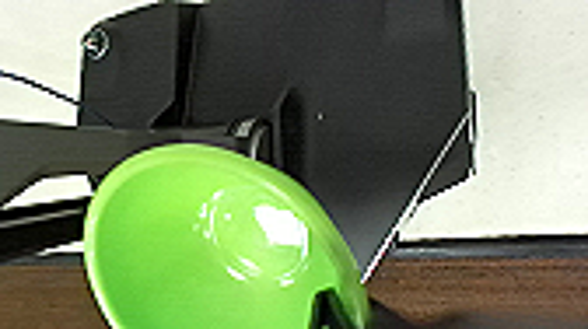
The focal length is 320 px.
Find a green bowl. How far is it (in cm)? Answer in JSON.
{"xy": [218, 236], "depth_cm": 17.1}
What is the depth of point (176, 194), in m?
0.155
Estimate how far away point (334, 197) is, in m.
0.404
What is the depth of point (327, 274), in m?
0.148
